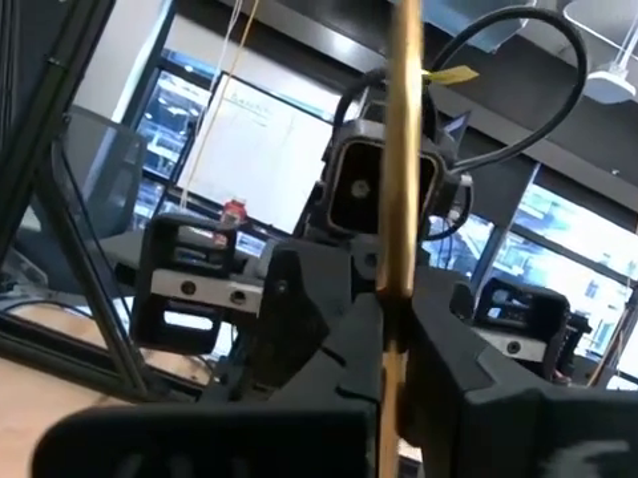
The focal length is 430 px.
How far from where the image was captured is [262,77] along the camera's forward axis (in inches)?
127.47

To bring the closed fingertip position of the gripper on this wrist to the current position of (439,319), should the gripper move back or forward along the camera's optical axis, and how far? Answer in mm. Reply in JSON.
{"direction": "back", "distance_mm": 23}

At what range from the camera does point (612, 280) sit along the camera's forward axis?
354.2 cm

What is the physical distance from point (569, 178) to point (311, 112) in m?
2.251

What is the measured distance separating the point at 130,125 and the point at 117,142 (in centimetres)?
87.9

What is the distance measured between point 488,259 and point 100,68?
10.839 feet

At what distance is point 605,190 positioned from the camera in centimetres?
340.9

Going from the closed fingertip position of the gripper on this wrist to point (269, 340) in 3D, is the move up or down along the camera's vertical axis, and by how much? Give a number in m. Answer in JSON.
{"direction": "down", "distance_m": 0.020}

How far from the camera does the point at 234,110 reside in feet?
10.120

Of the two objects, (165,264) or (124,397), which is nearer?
(165,264)

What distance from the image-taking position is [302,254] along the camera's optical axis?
0.165 metres

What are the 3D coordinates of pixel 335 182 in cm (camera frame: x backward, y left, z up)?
(-19.2, -0.8, 2.5)

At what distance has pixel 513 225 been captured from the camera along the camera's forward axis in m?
3.540

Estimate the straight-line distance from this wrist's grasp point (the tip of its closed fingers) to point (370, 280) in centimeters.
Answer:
7.6

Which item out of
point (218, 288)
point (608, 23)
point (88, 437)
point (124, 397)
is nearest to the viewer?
point (88, 437)

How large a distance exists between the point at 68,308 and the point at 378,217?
676 millimetres

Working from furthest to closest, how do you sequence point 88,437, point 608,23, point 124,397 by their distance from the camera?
point 608,23, point 124,397, point 88,437

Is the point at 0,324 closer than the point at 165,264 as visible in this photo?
No

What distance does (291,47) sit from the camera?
3.231 m

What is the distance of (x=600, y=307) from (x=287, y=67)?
328.7 cm

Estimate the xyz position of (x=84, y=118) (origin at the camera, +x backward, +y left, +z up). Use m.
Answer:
(-2.434, 1.273, 0.657)

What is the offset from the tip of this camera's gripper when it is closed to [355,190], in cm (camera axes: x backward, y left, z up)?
(-8.6, 0.2, 4.1)

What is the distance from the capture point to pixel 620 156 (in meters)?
3.398

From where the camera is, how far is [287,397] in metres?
0.059

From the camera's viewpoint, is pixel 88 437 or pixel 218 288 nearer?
pixel 88 437

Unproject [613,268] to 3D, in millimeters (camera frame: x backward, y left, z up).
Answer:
(-3542, -2568, -260)

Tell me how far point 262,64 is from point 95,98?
1.200 metres
